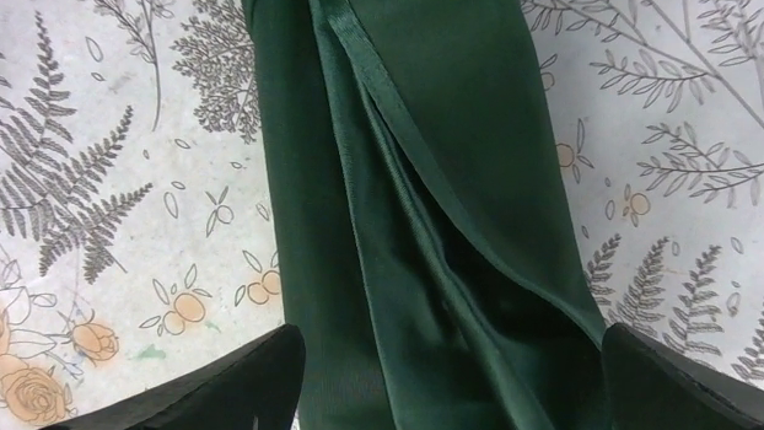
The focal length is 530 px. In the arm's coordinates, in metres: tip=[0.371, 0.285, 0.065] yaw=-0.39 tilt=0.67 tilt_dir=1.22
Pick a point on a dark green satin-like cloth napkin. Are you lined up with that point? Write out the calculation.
Dark green satin-like cloth napkin: at (440, 306)
Going straight down, the gripper lands at: (455, 308)
Gap right in the image ≈ -0.006 m
Gap up in the image ≈ -0.001 m
Image right, in the arm's axes = (cos(yaw), sin(yaw)) = (cos(-0.39), sin(-0.39)) = (0.925, -0.380)
Image up, in the arm's axes = (-sin(yaw), cos(yaw)) = (0.380, 0.925)
Move = gap right × image right + gap up × image up = -0.006 × (0.925, -0.380) + (-0.001) × (0.380, 0.925) = (-0.006, 0.001) m
Goal = tip + move = (0.371, 0.285) + (-0.006, 0.001) = (0.365, 0.286) m
Length of the move = √((-0.006)² + 0.001²) = 0.006 m
Lined up (within 0.02 m)? 0.006 < 0.02, so yes
